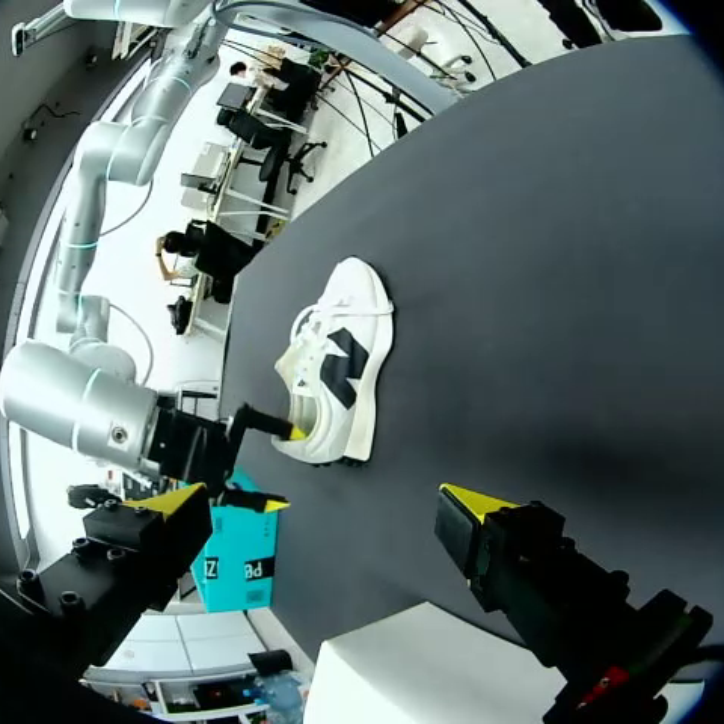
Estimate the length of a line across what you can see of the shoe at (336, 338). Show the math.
Actual size ≈ 28.1 cm
Opposite edges: (312, 464), (352, 258)
Size in pixels = √((352 − 312)² + (464 − 258)²) = 210 px
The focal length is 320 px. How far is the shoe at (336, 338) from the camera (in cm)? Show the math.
Depth = focal length × actual size / size in pixels = 320 × 28.1 / 210 = 42.8 cm
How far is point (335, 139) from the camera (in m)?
2.422
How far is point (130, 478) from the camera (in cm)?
246.7
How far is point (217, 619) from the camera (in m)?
2.516
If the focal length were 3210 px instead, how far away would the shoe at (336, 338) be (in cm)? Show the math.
Depth = focal length × actual size / size in pixels = 3210 × 28.1 / 210 = 429.5 cm
